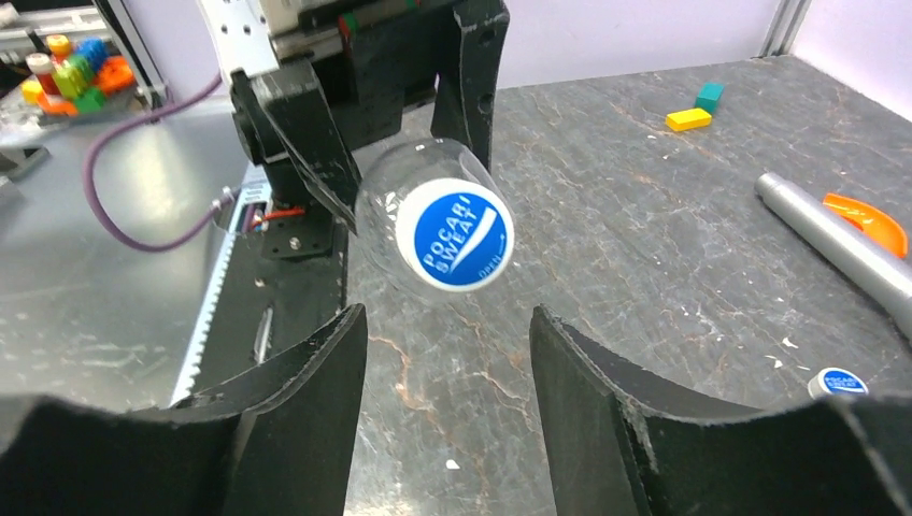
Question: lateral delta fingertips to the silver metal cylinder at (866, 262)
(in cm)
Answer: right by 34.1

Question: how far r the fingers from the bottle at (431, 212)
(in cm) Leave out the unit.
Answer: 4.4

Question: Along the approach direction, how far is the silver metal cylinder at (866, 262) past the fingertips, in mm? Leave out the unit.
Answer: 156

